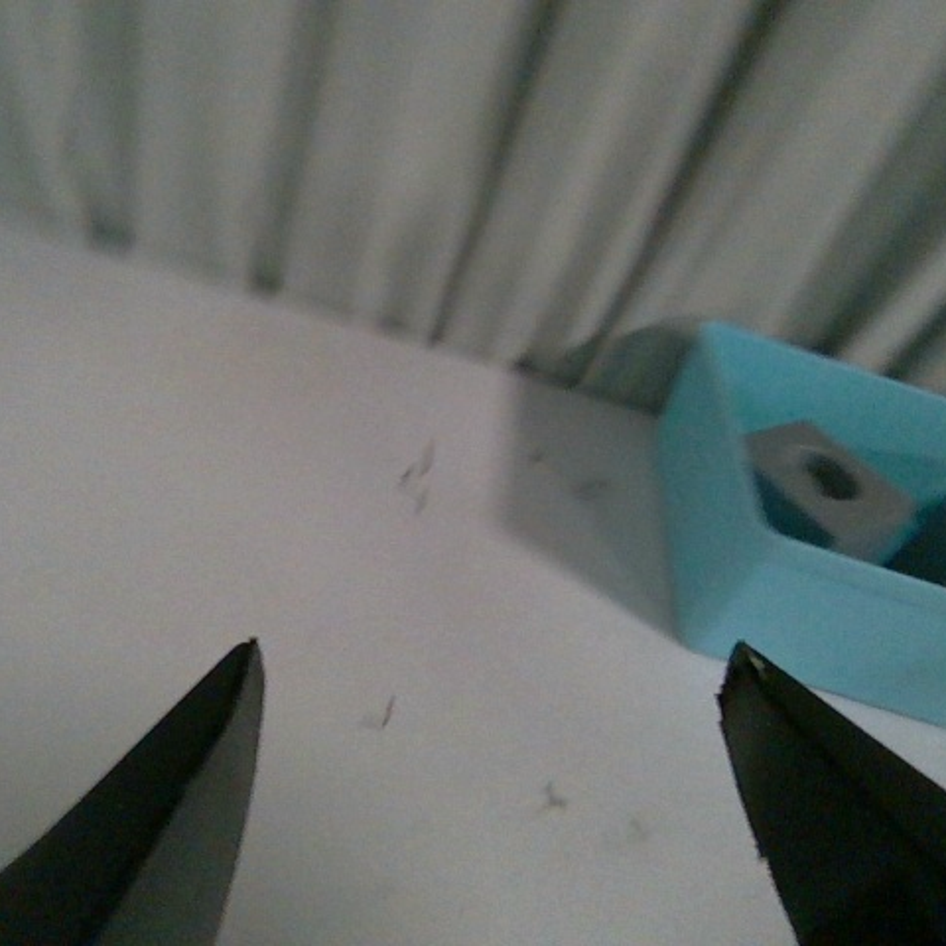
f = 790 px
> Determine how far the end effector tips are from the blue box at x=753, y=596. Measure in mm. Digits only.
362
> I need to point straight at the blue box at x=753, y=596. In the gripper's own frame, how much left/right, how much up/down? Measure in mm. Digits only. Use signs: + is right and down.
176, 189
